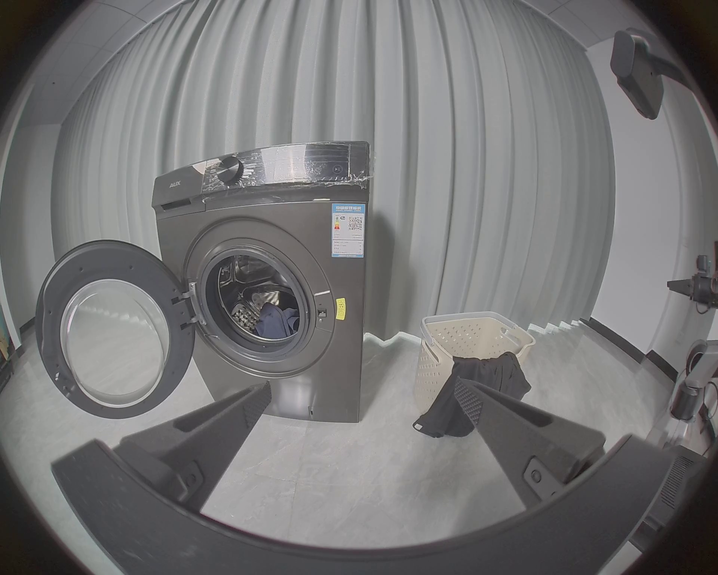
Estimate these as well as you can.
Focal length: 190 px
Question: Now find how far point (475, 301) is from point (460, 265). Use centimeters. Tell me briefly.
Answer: ~27.6 cm

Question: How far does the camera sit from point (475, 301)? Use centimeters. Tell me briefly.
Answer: 106.7 cm or so.

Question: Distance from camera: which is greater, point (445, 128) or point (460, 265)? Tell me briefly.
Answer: That would be point (460, 265).

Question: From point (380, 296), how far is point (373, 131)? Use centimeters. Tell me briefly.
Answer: Just about 84.4 cm.

